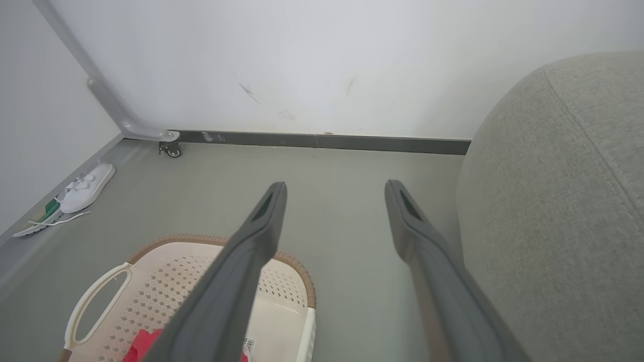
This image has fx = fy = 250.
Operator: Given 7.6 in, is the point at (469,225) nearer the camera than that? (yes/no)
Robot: no
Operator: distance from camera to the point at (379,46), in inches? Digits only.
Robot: 19.0
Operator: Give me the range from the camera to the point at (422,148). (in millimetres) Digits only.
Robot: 647
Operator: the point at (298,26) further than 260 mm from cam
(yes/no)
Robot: yes
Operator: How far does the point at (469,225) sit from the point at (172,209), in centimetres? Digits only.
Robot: 65.3
